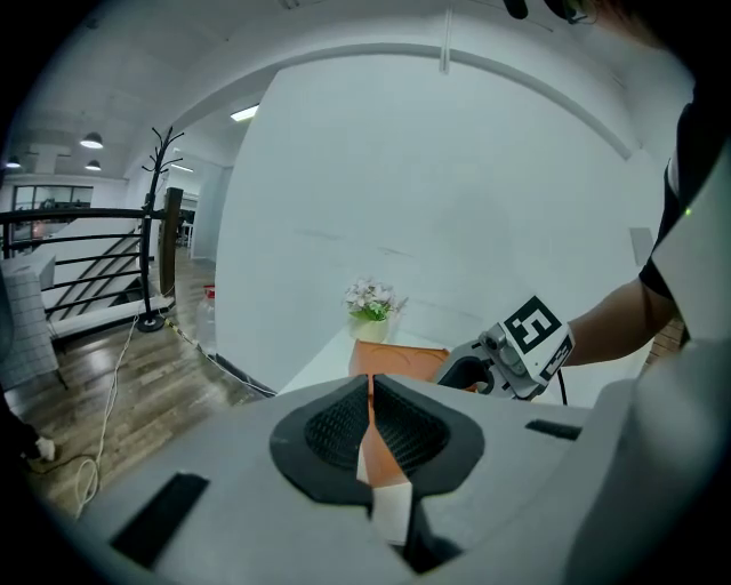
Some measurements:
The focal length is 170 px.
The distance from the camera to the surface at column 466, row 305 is 614 millimeters.
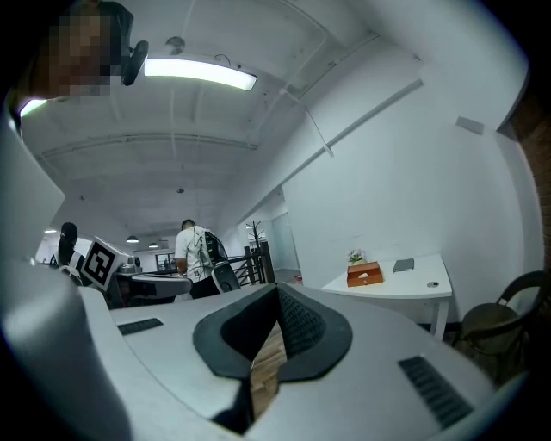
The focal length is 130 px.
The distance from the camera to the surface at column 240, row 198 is 4042 millimeters.
